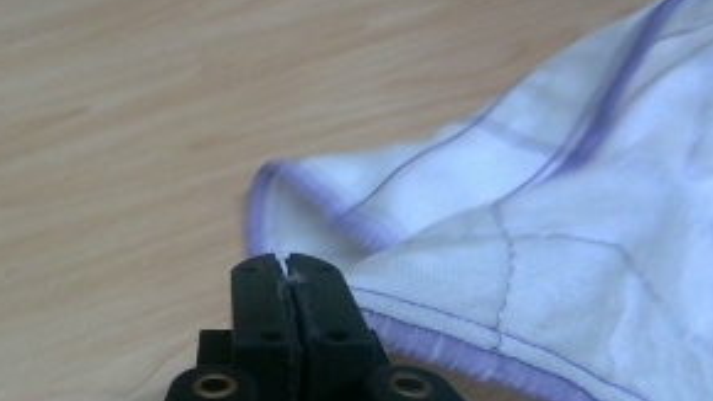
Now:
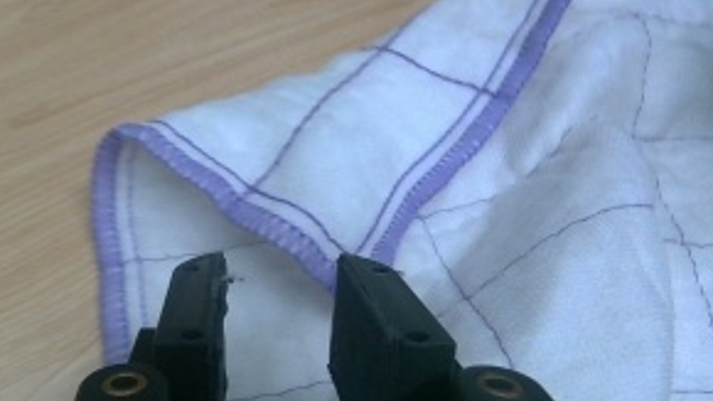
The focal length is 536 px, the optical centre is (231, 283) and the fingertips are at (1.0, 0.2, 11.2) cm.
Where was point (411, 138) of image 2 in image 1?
[492, 187]
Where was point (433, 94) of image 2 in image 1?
[517, 155]
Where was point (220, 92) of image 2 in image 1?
[345, 144]
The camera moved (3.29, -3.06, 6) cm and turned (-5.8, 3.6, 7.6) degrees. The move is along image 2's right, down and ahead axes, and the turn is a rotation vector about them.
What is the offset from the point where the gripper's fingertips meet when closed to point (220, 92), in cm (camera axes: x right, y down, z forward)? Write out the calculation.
Same point in image 1: (345, 144)
Lens distortion: small
Without the rotation = (345, 144) rotated by (5.8, -3.6, -7.6) degrees = (290, 74)
Disparity in x = 290 − 220 = 70 px
Pixels from centre = 290 − 231 = 59 px
Depth = (focal length × move right − pixels from centre × move ahead) / disparity = (536 × 3.29 − 59 × 6) / 70 = (1763.44 − 354) / 70 = 1409.44 / 70 = 20.1 cm
Right of the camera = (x − centre x) × depth / focal length = (220 − 231) × 20.1 / 536 = -0.4 cm
Down from the camera = (y − centre y) × depth / focal length = (92 − 283) × 20.1 / 536 = -7.2 cm
Offset = (right, down, depth) − fingertips = (-0.4, -7.2, 20.1) − (1.0, 0.2, 11.2) = (-1.4, -7.4, 8.9) cm
Between the fingers? no
